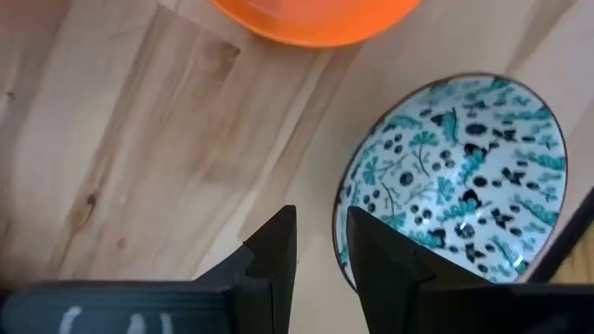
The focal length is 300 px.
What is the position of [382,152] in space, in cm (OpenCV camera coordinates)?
(5.1, -1.0, 18.2)

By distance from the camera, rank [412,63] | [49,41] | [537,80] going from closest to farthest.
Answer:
[49,41] → [412,63] → [537,80]

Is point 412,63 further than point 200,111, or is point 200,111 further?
point 412,63

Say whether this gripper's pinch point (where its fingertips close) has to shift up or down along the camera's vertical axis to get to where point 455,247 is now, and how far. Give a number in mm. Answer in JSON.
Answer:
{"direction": "down", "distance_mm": 29}

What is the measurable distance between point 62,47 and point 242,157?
99 millimetres

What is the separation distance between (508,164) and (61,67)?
9.34 inches

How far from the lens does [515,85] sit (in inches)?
5.34

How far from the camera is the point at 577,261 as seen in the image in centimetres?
25.7

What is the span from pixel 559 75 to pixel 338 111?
16.3 centimetres

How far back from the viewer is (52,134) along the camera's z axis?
14.7 centimetres

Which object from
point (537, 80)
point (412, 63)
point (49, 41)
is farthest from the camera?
point (537, 80)

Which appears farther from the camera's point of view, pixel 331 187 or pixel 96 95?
pixel 331 187

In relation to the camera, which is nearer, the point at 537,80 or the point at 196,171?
the point at 196,171

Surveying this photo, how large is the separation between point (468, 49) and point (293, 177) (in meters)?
0.135

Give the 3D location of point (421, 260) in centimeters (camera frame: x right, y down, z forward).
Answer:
(2.8, 2.1, 6.8)

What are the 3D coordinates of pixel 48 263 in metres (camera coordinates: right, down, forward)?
(-0.136, 0.051, 0.161)

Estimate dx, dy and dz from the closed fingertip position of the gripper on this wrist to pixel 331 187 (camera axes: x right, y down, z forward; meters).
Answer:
(0.010, -0.007, 0.079)

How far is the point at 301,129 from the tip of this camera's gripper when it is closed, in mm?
78

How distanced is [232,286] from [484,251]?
185 millimetres

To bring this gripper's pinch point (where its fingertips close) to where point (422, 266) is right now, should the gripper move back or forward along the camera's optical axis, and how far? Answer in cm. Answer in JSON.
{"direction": "back", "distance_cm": 4.5}

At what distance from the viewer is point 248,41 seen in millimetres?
156

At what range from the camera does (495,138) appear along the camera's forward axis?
0.168 metres

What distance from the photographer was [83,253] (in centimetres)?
16.4

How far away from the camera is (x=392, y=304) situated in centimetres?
6.9

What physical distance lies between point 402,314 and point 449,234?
0.144 m

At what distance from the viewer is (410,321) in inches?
2.40

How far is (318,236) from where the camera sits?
0.195 m
